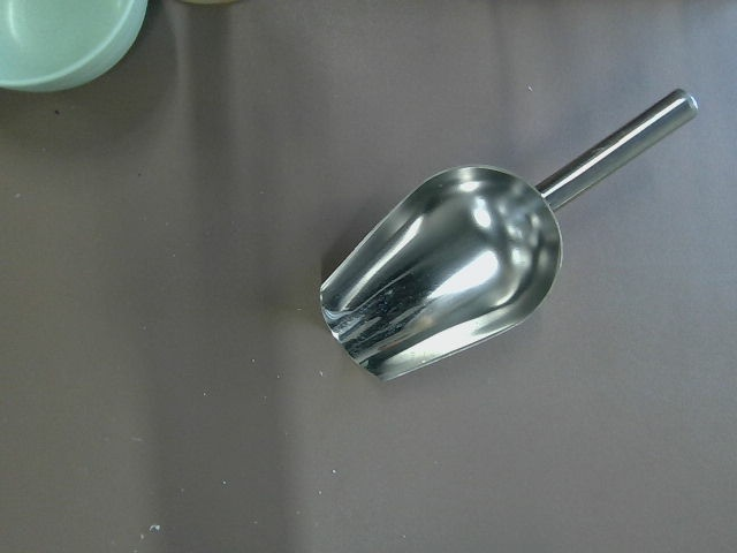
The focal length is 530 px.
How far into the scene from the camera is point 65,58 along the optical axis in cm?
32.6

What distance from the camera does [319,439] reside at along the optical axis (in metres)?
0.339

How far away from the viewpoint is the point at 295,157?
33.8 centimetres

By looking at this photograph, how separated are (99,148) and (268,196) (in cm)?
11.1

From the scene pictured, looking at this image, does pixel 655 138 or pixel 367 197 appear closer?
pixel 655 138

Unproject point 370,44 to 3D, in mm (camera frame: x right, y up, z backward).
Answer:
(0, 146, -338)

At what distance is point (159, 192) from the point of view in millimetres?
337

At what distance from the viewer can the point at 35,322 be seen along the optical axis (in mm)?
336

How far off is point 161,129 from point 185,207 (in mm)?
52

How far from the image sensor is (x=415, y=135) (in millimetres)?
339

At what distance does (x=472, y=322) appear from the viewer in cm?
31.0

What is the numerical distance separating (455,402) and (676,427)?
0.144 meters

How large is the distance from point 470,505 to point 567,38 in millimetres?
305

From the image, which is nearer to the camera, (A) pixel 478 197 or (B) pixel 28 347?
(A) pixel 478 197

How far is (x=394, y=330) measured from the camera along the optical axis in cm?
31.9

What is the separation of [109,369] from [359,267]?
0.566ft

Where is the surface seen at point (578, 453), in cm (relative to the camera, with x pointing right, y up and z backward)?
(13.4, -11.5, -34.1)

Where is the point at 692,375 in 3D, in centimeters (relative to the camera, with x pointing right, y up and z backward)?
(20.8, -6.5, -34.2)

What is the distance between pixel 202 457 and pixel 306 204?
17.4 centimetres

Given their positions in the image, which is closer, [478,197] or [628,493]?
[478,197]

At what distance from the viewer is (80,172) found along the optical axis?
336 millimetres
